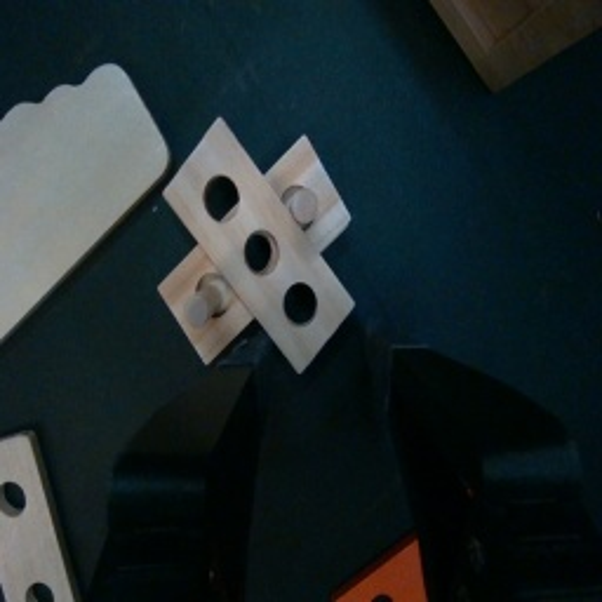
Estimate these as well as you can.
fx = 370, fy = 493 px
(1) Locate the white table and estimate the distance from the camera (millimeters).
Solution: Not in this picture
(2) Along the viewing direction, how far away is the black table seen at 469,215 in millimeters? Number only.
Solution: 151
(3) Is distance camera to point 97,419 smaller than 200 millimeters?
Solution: Yes
